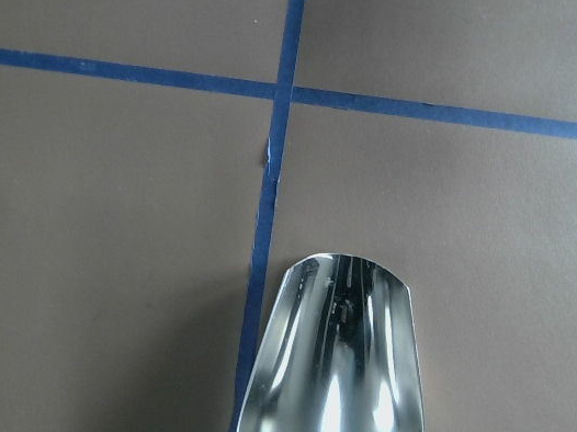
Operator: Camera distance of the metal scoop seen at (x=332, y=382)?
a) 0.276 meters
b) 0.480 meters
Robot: a) 0.276 meters
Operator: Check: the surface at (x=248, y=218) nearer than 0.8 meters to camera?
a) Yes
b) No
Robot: a) Yes
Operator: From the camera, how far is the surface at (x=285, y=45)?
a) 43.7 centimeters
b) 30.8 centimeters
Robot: b) 30.8 centimeters
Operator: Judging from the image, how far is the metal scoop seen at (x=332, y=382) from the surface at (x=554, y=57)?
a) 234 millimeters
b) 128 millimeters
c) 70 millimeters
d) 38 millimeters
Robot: a) 234 millimeters
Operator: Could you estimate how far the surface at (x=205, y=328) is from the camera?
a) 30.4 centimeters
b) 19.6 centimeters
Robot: a) 30.4 centimeters
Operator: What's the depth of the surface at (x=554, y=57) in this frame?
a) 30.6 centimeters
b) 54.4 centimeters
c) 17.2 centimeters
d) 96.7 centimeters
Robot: a) 30.6 centimeters
